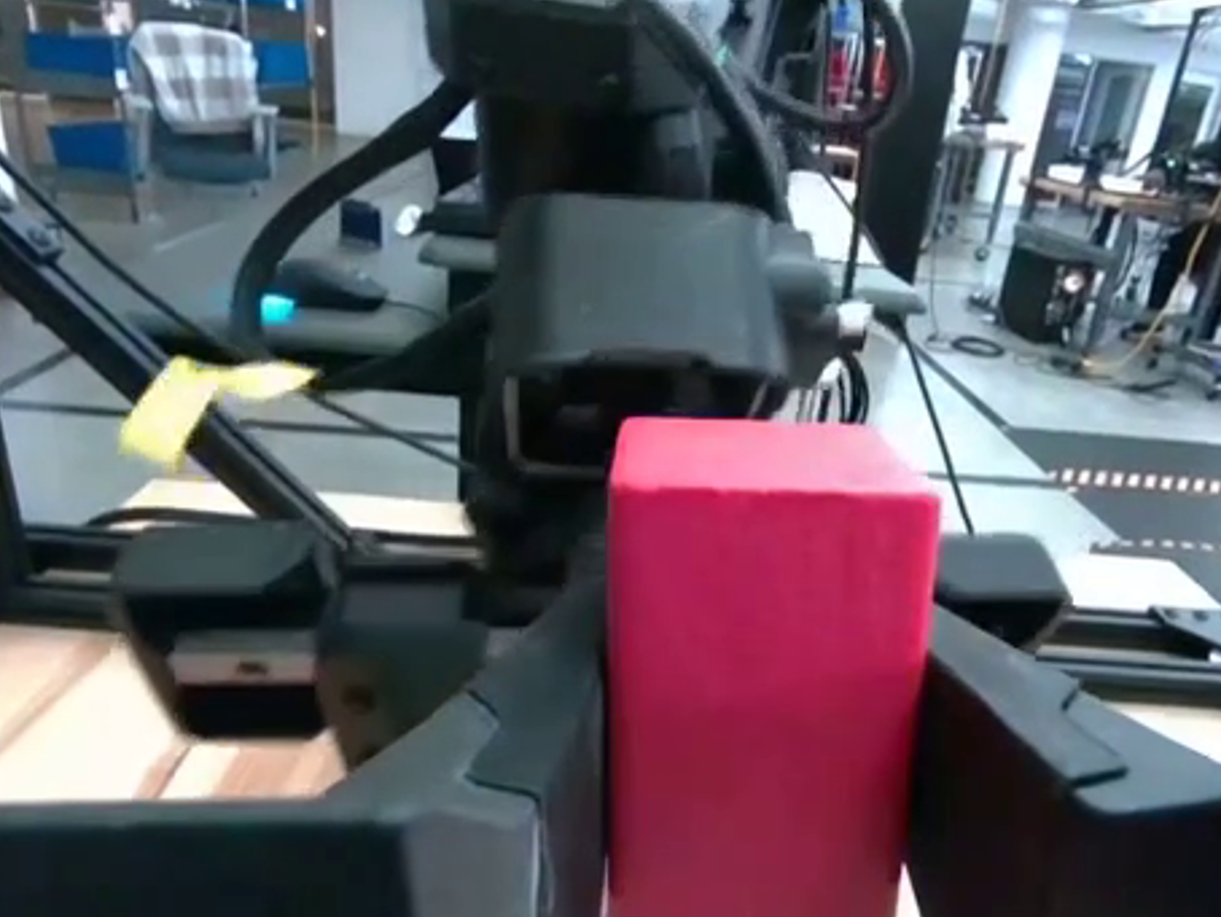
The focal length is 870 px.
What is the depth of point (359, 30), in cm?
453.6
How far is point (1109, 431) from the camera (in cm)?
361.2
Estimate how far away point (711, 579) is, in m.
0.077
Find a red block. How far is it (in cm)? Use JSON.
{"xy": [775, 517], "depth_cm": 7.6}
